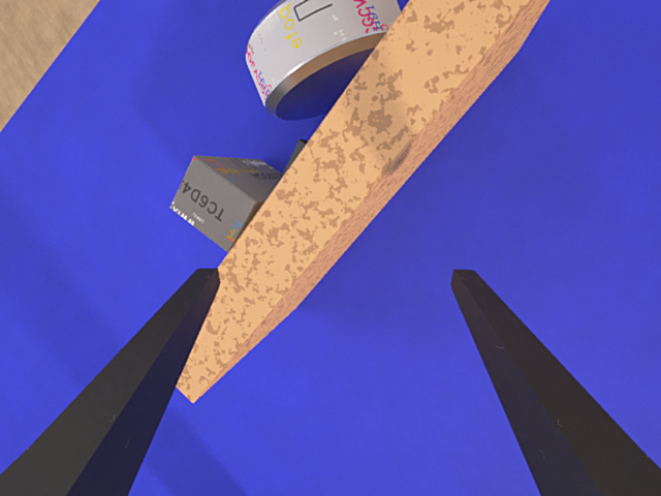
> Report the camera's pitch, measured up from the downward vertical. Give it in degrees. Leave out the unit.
21
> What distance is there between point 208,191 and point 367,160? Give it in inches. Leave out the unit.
4.3
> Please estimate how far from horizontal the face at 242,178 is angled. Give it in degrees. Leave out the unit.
90
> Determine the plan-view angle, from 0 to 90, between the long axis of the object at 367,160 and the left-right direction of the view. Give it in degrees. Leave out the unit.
51
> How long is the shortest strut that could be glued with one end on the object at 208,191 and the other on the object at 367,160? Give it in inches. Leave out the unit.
0.6
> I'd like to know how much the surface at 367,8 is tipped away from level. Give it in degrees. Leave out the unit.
43
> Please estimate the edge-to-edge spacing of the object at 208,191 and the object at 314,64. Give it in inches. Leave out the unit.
1.4
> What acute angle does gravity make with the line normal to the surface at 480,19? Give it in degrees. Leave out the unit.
0
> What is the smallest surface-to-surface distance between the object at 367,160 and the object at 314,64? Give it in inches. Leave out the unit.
0.5
